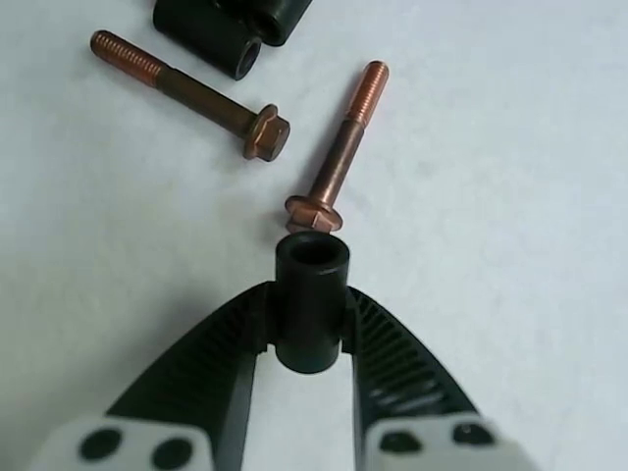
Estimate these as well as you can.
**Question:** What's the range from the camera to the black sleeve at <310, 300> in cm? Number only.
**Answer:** 11.8

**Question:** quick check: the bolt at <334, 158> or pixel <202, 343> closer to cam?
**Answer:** pixel <202, 343>

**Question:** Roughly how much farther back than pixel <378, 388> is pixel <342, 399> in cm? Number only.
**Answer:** 6.5

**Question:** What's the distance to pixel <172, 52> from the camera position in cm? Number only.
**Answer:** 17.2

